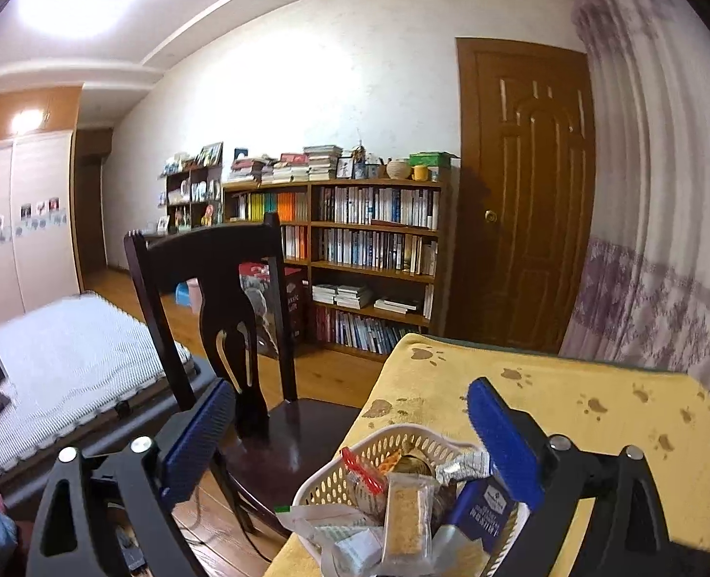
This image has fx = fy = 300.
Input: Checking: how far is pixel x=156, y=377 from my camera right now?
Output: It's 92.7 centimeters away.
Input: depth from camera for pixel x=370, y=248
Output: Close to 178.0 centimeters.
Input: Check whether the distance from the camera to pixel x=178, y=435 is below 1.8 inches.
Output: No.
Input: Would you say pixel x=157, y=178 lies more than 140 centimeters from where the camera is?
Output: Yes.
